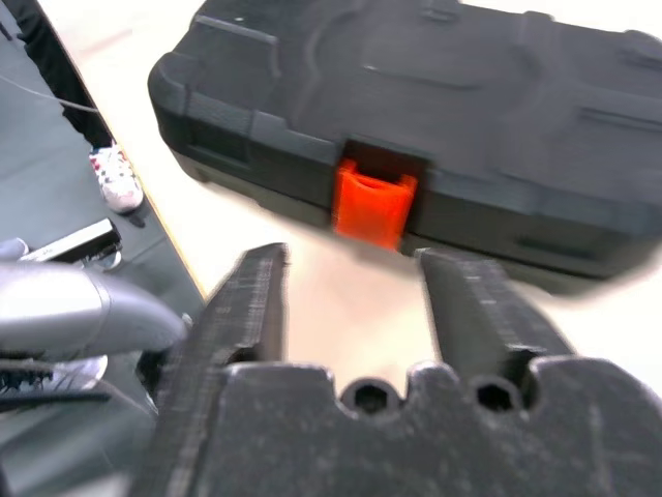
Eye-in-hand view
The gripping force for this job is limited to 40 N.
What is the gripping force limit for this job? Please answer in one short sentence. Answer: The gripping force limit is 40 N.
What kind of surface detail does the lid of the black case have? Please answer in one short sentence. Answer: The lid of the black case has moulded ridges and raised shapes.
If I'm looking through this camera, how far away is the latch @ (374, 202)? Report lengths in centimeters. Answer: 16.0
How much distance separates the camera from pixel (419, 202)? Report lengths in centimeters. Answer: 16.1
How far away does pixel (207, 117) sit from the point where this was shot? Report lengths in centimeters. Answer: 17.4
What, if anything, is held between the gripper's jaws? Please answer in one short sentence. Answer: The gripper is not holding anything between its jaws.
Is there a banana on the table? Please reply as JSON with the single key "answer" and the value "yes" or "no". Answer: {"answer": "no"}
